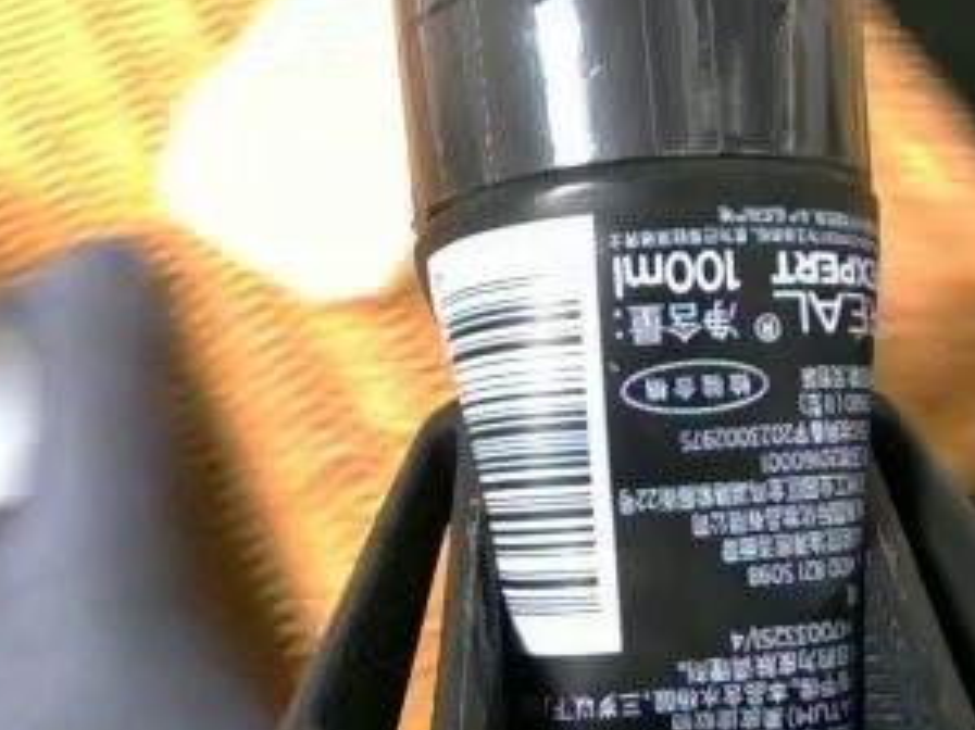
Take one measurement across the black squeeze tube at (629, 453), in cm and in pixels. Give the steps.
Actual size ~ 3.6 cm
Endpoints: (475, 467), (868, 433)
Size in pixels = sqrt((868 - 475)**2 + (467 - 433)**2) = 394 px
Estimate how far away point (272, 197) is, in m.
0.241
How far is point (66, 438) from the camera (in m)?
0.222
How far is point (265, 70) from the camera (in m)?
0.244
